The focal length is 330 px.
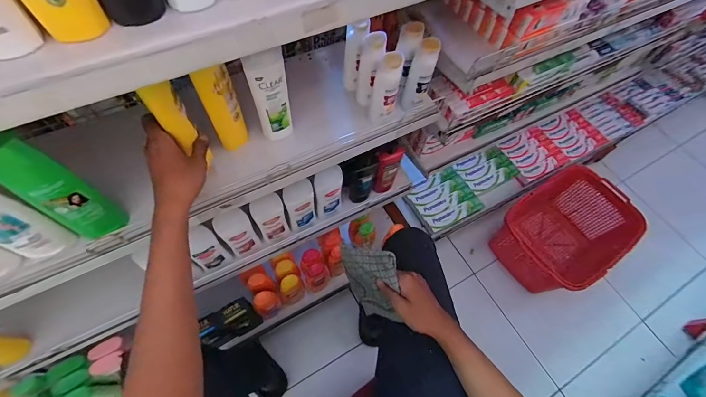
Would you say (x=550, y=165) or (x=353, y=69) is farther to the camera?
(x=550, y=165)

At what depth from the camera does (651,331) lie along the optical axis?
1.041 meters

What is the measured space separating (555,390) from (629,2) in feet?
3.353

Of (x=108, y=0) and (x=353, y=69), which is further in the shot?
(x=353, y=69)

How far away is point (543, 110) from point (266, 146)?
824 mm

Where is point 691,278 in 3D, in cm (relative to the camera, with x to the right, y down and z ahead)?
(115.9, 27.2, 112.3)

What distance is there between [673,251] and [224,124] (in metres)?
1.529

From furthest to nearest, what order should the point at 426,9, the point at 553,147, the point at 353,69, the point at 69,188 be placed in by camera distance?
the point at 553,147 > the point at 426,9 > the point at 353,69 > the point at 69,188

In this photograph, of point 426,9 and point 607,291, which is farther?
point 607,291

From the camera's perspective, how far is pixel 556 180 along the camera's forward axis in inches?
43.99

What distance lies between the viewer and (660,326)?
104.8cm

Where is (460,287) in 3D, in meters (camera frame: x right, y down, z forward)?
(0.387, 0.322, 1.187)

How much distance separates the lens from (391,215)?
42.78 inches

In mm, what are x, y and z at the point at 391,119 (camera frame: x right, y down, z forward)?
(66, -135, 560)

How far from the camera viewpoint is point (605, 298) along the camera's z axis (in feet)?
3.573

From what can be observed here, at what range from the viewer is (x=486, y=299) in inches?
44.52

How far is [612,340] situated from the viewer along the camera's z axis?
3.477ft

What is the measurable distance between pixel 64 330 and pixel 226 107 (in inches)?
25.47

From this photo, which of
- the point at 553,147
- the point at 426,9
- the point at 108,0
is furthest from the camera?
the point at 553,147

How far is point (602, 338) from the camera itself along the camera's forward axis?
3.497 ft

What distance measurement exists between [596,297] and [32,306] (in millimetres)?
1540

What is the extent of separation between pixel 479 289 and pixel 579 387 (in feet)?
1.257

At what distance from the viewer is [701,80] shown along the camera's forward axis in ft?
4.725
